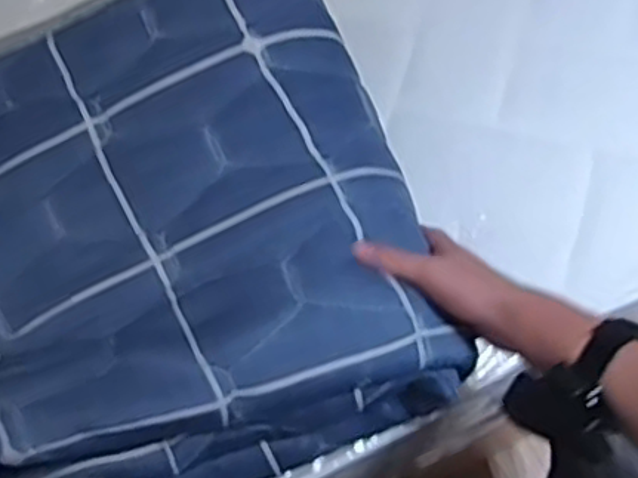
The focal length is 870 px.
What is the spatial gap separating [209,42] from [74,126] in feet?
0.461

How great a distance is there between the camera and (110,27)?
2.599ft

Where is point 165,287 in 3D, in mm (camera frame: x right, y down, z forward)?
(-126, 40, 699)

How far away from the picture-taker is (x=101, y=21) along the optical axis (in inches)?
31.36

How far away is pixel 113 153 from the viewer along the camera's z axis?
743 millimetres

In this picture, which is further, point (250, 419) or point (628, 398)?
point (250, 419)

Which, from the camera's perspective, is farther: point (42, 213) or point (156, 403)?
point (42, 213)

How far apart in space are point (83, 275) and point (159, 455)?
0.525 ft

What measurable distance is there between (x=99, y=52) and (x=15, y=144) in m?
0.113

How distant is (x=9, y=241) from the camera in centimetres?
74.1

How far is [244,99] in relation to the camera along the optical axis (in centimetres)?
74.5

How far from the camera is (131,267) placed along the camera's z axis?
709 millimetres

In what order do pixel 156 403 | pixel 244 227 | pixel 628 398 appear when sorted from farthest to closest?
pixel 244 227
pixel 156 403
pixel 628 398

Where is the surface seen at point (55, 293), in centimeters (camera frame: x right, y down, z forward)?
(-22.2, 4.6, 71.4)

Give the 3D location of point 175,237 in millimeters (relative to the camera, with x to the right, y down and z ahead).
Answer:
(-121, -1, 715)

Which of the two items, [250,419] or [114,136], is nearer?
[250,419]

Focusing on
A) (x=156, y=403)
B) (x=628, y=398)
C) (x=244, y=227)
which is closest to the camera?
(x=628, y=398)

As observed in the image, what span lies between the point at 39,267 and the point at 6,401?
132 millimetres

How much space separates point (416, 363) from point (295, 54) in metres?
0.295

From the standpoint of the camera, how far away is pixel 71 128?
758 mm

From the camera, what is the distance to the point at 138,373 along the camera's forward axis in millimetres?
646

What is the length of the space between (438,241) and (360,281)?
0.323ft

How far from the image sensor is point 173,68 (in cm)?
76.6
